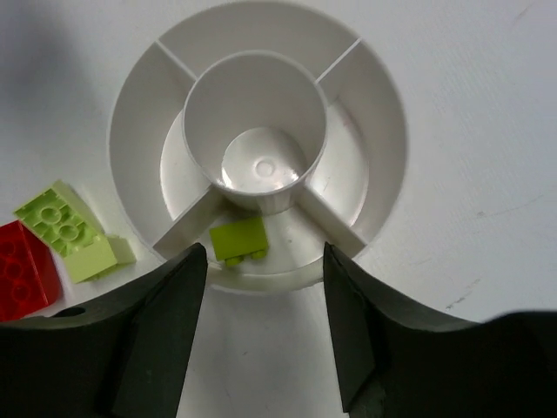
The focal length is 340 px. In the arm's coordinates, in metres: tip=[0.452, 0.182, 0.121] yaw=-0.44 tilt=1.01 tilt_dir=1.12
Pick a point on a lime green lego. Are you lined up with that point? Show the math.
Lime green lego: at (242, 239)
Spot straight below the gripper: (266, 253)
Offset right in the image ≈ -0.014 m
Offset up in the image ≈ 0.008 m
Image right, in the arm's axes = (cos(yaw), sin(yaw)) = (cos(-0.44), sin(-0.44)) = (0.905, -0.426)
Image up, in the arm's axes = (-sin(yaw), cos(yaw)) = (0.426, 0.905)
Move = offset right × image right + offset up × image up = -0.014 × (0.905, -0.426) + 0.008 × (0.426, 0.905) = (-0.009, 0.013) m
New position = tip + move = (0.452, 0.182) + (-0.009, 0.013) = (0.443, 0.195) m
Distance to move = √((-0.009)² + 0.013²) = 0.016 m
Lined up (within 0.02 m)? 0.016 < 0.02, so yes
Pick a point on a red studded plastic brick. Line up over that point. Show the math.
Red studded plastic brick: at (30, 280)
Spot straight below the gripper: (266, 253)
Offset right in the image ≈ -0.161 m
Offset up in the image ≈ -0.020 m
Image right, in the arm's axes = (cos(yaw), sin(yaw)) = (cos(-0.44), sin(-0.44)) = (0.905, -0.426)
Image up, in the arm's axes = (-sin(yaw), cos(yaw)) = (0.426, 0.905)
Move = offset right × image right + offset up × image up = -0.161 × (0.905, -0.426) + (-0.020) × (0.426, 0.905) = (-0.154, 0.050) m
New position = tip + move = (0.452, 0.182) + (-0.154, 0.050) = (0.298, 0.232) m
Distance to move = √((-0.154)² + 0.050²) = 0.162 m
Lined up before moving (within 0.02 m)? 0.162 ≥ 0.02, so no
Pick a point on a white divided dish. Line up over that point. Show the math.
White divided dish: at (285, 170)
Spot straight below the gripper: (266, 253)
Offset right in the image ≈ 0.013 m
Offset up in the image ≈ 0.058 m
Image right, in the arm's axes = (cos(yaw), sin(yaw)) = (cos(-0.44), sin(-0.44)) = (0.905, -0.426)
Image up, in the arm's axes = (-sin(yaw), cos(yaw)) = (0.426, 0.905)
Move = offset right × image right + offset up × image up = 0.013 × (0.905, -0.426) + 0.058 × (0.426, 0.905) = (0.036, 0.047) m
New position = tip + move = (0.452, 0.182) + (0.036, 0.047) = (0.488, 0.229) m
Distance to move = √(0.036² + 0.047²) = 0.059 m
Lined up before moving (within 0.02 m)? 0.059 ≥ 0.02, so no
